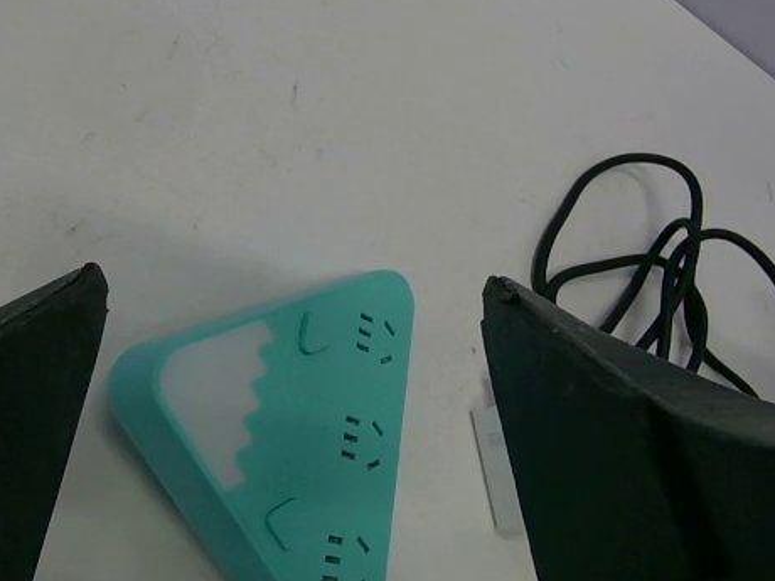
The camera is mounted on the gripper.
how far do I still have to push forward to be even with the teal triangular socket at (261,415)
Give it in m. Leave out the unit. 0.007
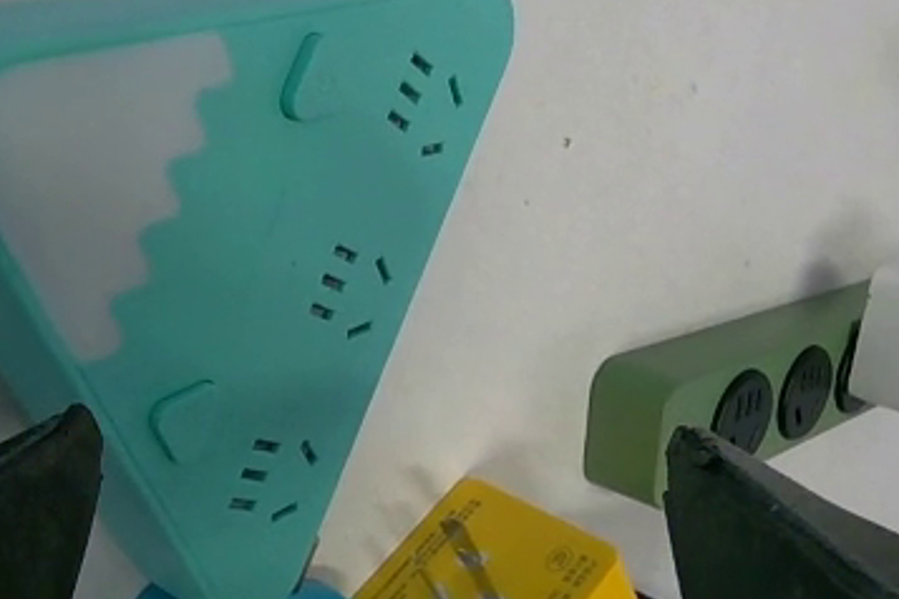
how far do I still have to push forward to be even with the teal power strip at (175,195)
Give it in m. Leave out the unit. 0.037
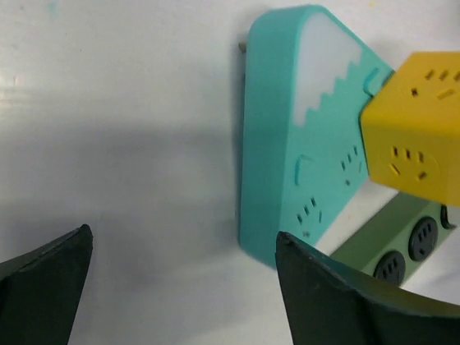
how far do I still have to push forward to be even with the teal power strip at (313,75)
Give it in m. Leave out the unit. 0.058
